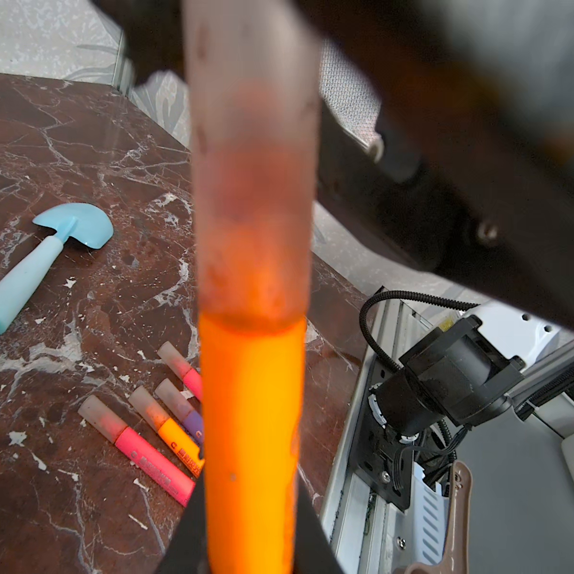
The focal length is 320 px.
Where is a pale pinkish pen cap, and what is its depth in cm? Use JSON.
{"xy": [95, 411], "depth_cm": 24.2}
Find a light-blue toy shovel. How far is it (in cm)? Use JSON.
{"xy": [76, 220], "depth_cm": 35.2}
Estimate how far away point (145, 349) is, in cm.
31.1
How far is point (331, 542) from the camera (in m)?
0.062
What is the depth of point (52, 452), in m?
0.224
